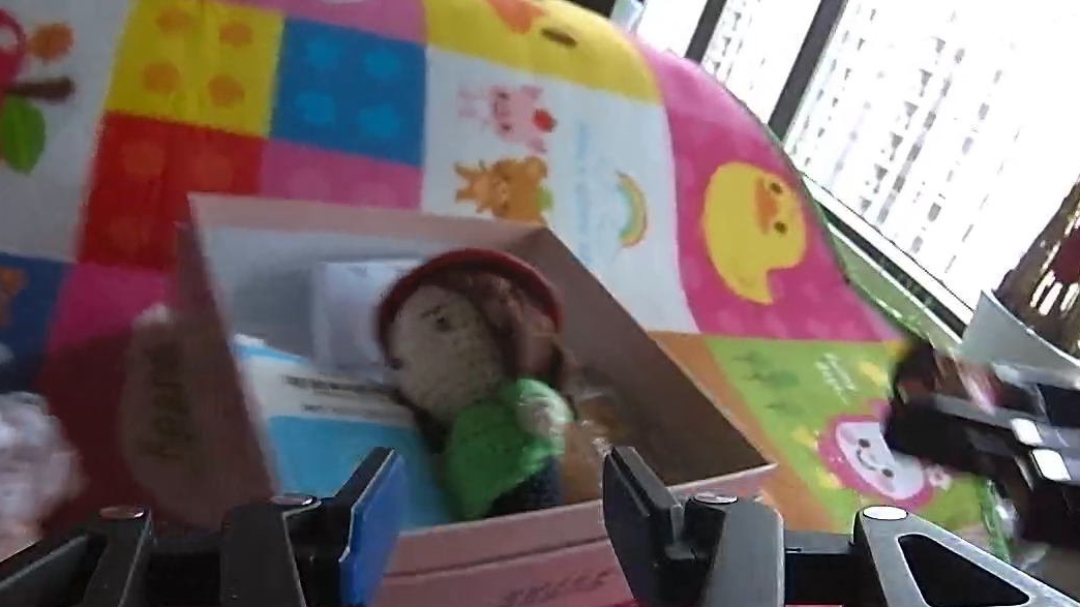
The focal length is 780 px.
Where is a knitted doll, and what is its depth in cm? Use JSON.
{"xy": [473, 325], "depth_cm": 29.2}
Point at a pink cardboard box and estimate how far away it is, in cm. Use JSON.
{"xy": [248, 254], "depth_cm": 34.1}
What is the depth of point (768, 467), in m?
0.289
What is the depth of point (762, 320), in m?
0.569
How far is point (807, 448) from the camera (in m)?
0.454
